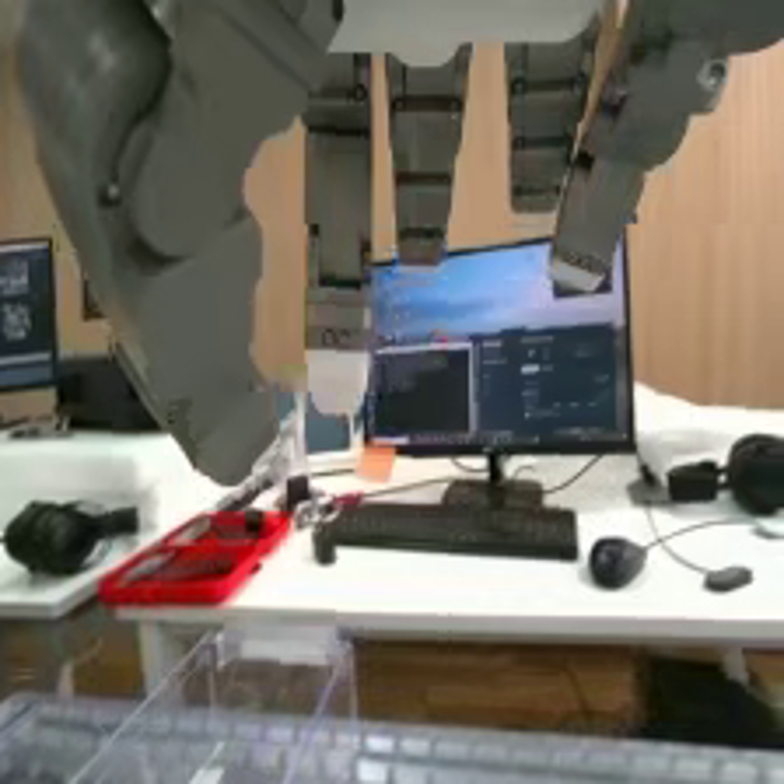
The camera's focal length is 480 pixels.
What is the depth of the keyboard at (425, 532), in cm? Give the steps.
True size ≈ 42.2 cm
Endpoints: (316, 534), (575, 530)
Size in pixels = √((575 - 316)² + (534 - 530)²) = 259 px
Depth = focal length × true size / size in pixels = 480 × 42.2 / 259 = 78.2 cm
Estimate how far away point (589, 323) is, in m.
0.910
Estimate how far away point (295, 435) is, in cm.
116.5
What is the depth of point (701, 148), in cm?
218.3
